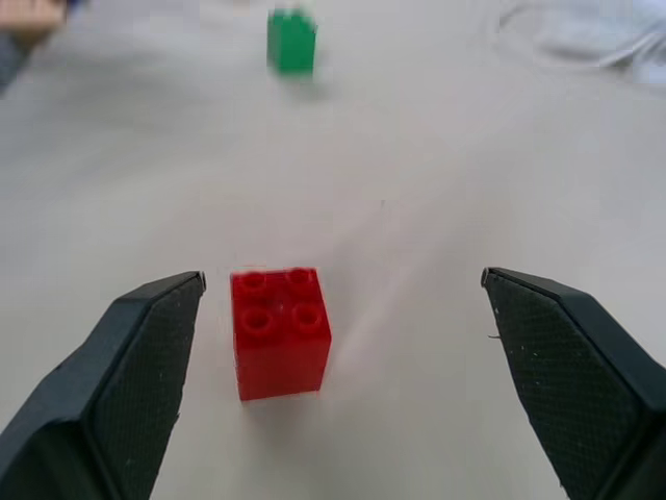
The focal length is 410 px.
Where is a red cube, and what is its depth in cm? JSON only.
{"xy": [278, 329], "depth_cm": 13.5}
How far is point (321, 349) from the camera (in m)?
0.136
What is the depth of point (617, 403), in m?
0.060
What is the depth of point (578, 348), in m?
0.068
